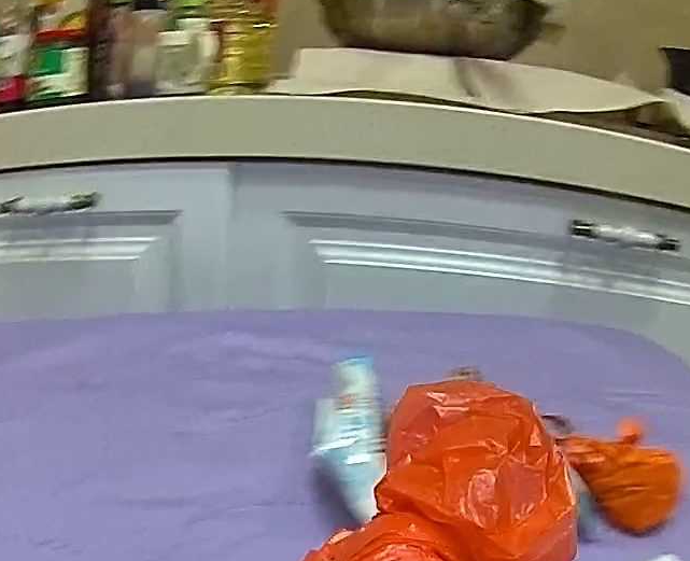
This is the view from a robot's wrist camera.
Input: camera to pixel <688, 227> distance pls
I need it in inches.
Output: 24.8 in
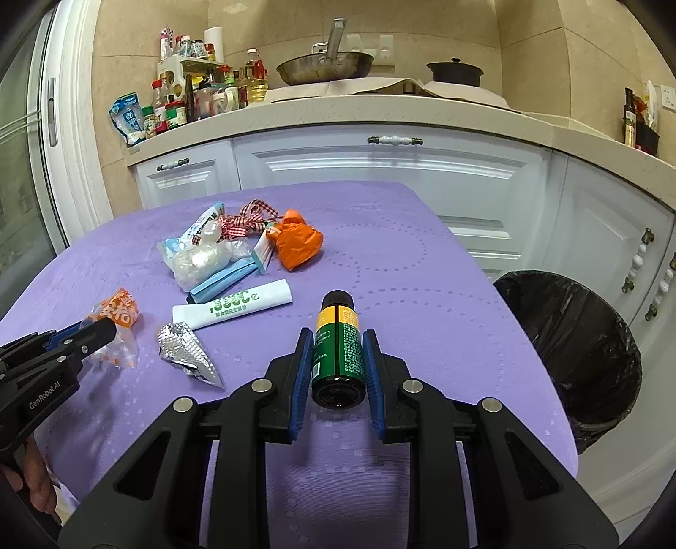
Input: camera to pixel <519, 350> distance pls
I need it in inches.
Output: 5.4 in
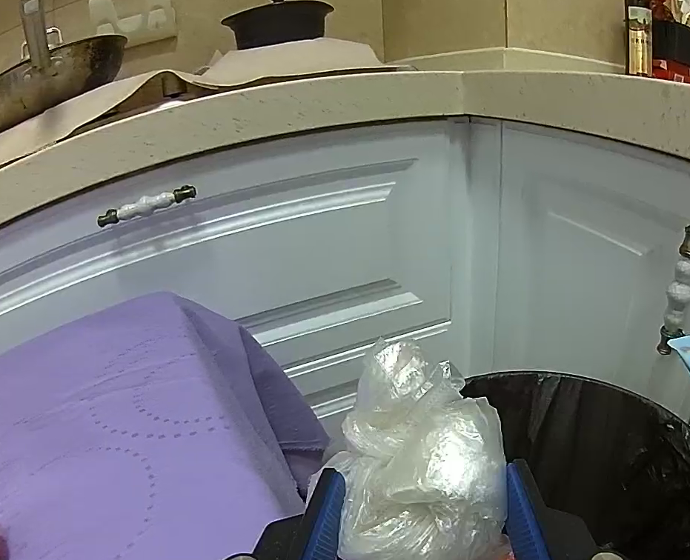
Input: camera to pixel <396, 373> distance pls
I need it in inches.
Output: 4.7 in
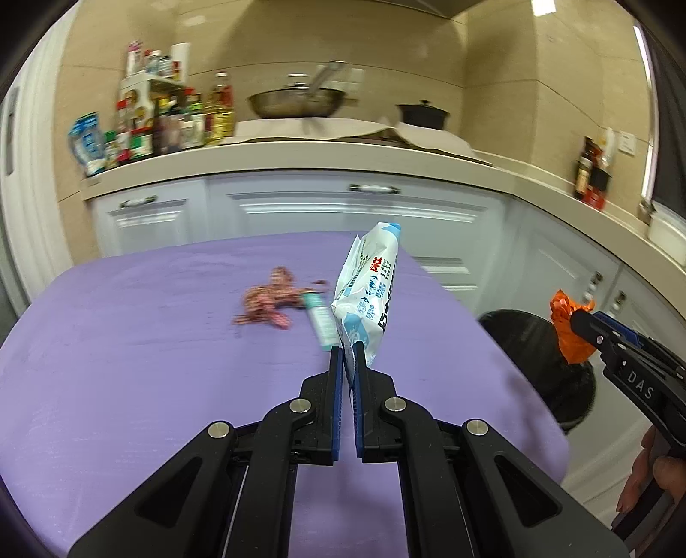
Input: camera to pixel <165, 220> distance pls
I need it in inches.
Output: 20.8 in
